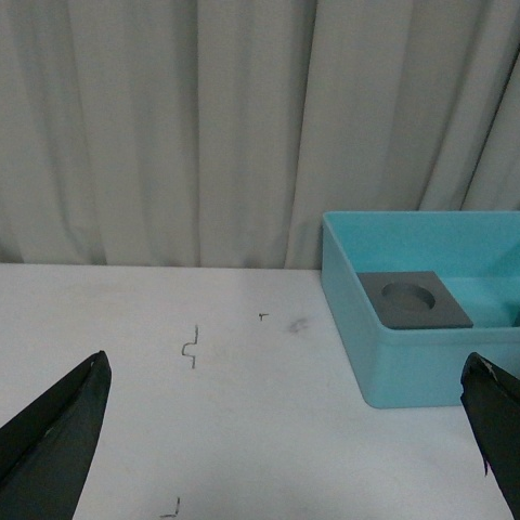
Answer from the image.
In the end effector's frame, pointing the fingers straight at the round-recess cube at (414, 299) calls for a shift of 17 cm to the right and 18 cm down.
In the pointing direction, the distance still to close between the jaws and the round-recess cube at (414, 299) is 28 cm.
